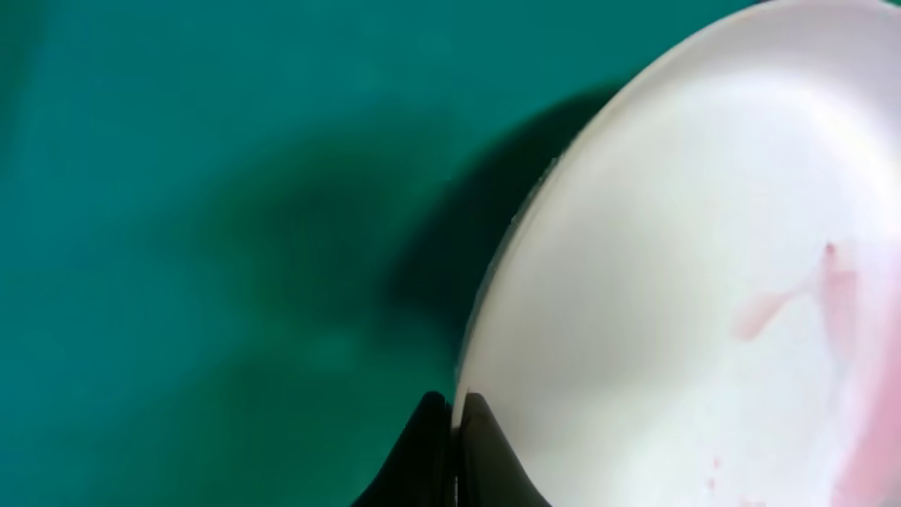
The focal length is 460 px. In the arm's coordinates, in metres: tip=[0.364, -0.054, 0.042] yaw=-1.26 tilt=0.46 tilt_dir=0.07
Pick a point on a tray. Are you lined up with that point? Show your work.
Tray: pixel (648, 268)
Spot straight below the gripper: (432, 361)
Gap right in the picture ~ 0.053 m
Gap up in the picture ~ 0.030 m
Picture right, in the arm's axes = (cos(yaw), sin(yaw)) = (cos(-1.26), sin(-1.26)) = (0.306, -0.952)
Picture up, in the arm's axes = (-sin(yaw), cos(yaw)) = (0.952, 0.306)
Move = gap right * picture right + gap up * picture up = 0.053 * (0.306, -0.952) + 0.030 * (0.952, 0.306) = (0.045, -0.041) m
Goal = tip + move = (0.364, -0.054) + (0.045, -0.041) = (0.409, -0.095) m
Length of the move = sqrt(0.045**2 + (-0.041)**2) = 0.061 m
Lined up (within 0.02 m)? 0.061 >= 0.02, so no
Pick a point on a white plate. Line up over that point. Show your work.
White plate: pixel (676, 282)
Spot straight below the gripper: (432, 361)
Gap right in the picture ~ 0.062 m
Gap up in the picture ~ 0.027 m
Picture right, in the arm's axes = (cos(yaw), sin(yaw)) = (cos(-1.26), sin(-1.26)) = (0.306, -0.952)
Picture up, in the arm's axes = (-sin(yaw), cos(yaw)) = (0.952, 0.306)
Move = gap right * picture right + gap up * picture up = 0.062 * (0.306, -0.952) + 0.027 * (0.952, 0.306) = (0.045, -0.051) m
Goal = tip + move = (0.364, -0.054) + (0.045, -0.051) = (0.409, -0.105) m
Length of the move = sqrt(0.045**2 + (-0.051)**2) = 0.068 m
Lined up already (within 0.02 m)? 0.068 >= 0.02, so no
